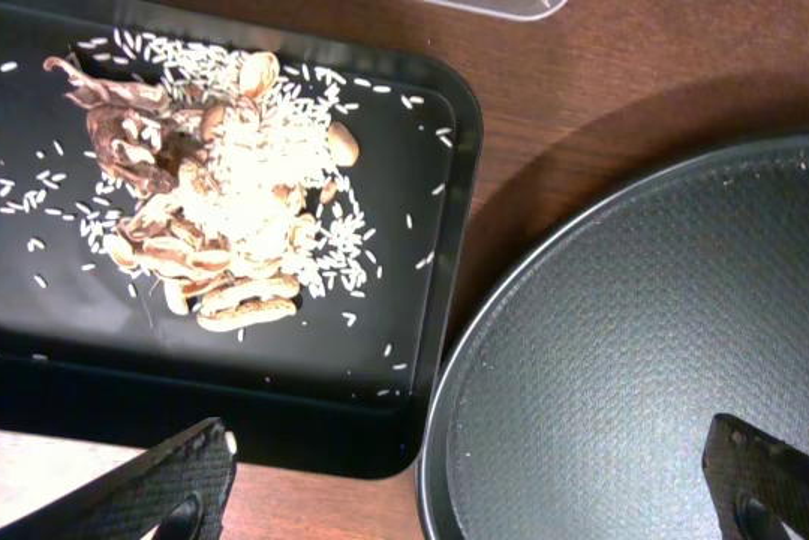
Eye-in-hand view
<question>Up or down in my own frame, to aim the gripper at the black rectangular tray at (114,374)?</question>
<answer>The gripper should go down.</answer>
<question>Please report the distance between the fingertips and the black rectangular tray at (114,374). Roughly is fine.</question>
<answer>About 10 inches straight-line.</answer>
